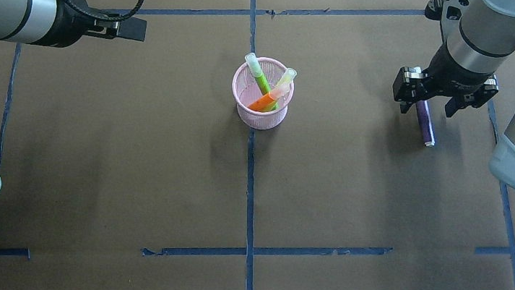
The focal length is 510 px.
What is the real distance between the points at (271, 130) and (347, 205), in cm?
16.7
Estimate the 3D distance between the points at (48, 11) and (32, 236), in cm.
41.2
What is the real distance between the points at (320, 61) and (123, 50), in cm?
33.8
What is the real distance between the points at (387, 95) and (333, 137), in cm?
11.8
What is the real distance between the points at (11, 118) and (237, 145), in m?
0.371
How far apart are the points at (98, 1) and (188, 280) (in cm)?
49.6
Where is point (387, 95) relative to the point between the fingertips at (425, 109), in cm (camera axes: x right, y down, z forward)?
-5.3, -2.1, 3.0
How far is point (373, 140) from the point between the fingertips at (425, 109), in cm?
9.6
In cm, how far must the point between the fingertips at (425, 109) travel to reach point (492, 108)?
11.9
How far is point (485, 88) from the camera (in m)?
0.738
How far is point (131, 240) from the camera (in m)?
0.761
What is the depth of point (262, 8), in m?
0.898
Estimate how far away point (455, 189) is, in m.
0.792
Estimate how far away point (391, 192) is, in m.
0.789
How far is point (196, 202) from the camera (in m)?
0.784
